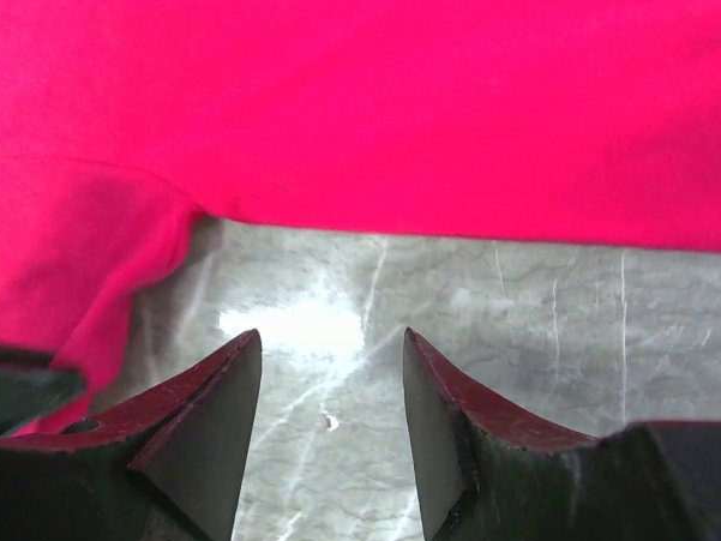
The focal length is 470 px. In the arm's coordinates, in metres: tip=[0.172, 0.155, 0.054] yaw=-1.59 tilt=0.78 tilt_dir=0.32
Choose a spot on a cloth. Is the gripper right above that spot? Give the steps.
Cloth: at (557, 120)
Where the gripper would land: (371, 314)
Gap right in the picture ~ 0.067 m
Gap up in the picture ~ 0.073 m
Picture right, in the arm's axes = (cos(yaw), sin(yaw)) = (cos(-1.59), sin(-1.59)) = (-0.019, -1.000)
Picture up, in the arm's axes = (-sin(yaw), cos(yaw)) = (1.000, -0.019)
Move = gap right * picture right + gap up * picture up = 0.067 * (-0.019, -1.000) + 0.073 * (1.000, -0.019) = (0.072, -0.068) m
Target = tip + move = (0.172, 0.155) + (0.072, -0.068) = (0.244, 0.087) m
Distance to move = sqrt(0.072**2 + (-0.068)**2) = 0.099 m
Lined up (within 0.02 m)? 0.099 >= 0.02, so no
